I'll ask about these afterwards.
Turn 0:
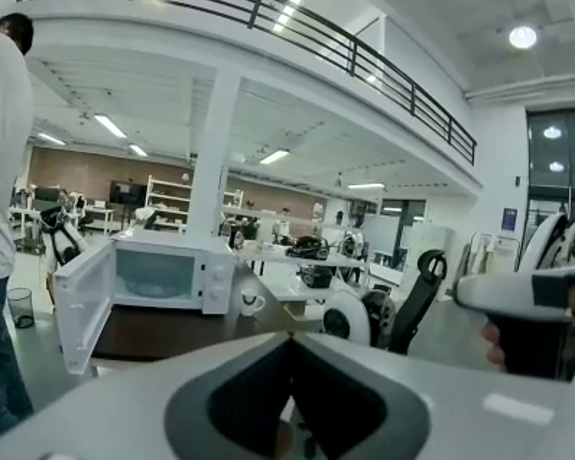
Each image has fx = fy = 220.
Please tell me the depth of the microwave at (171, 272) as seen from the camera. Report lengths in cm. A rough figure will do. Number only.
77
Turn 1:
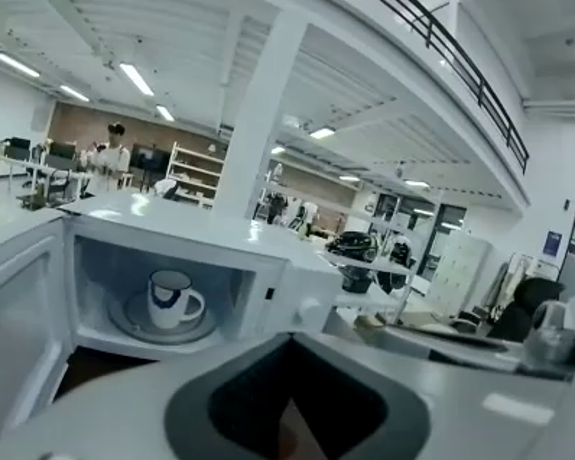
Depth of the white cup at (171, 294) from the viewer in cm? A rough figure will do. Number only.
33
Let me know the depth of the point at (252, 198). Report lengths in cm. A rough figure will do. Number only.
145
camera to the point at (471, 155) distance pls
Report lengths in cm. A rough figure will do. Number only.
216
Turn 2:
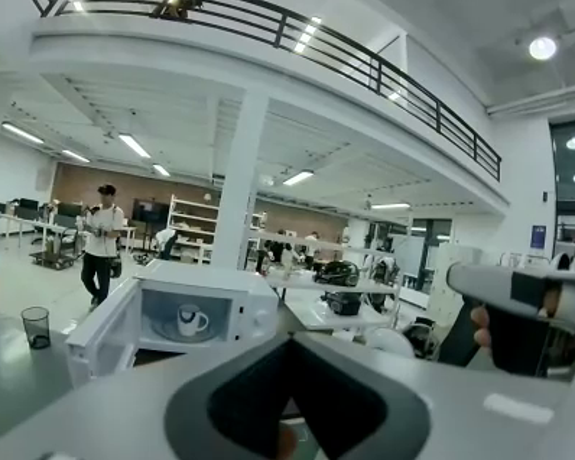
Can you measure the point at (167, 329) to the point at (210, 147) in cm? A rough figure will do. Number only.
322
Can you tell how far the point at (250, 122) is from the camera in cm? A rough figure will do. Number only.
169
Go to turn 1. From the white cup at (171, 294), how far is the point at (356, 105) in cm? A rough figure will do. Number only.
313
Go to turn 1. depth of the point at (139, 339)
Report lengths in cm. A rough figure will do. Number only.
31
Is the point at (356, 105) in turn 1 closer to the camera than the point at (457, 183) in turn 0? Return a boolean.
True
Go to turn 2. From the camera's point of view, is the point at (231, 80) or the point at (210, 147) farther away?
point at (210, 147)
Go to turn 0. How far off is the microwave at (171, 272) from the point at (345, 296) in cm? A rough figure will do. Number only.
81
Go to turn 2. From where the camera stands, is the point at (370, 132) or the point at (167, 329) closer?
point at (167, 329)
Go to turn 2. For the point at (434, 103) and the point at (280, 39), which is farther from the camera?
point at (434, 103)
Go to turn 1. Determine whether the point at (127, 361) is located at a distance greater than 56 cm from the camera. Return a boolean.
False
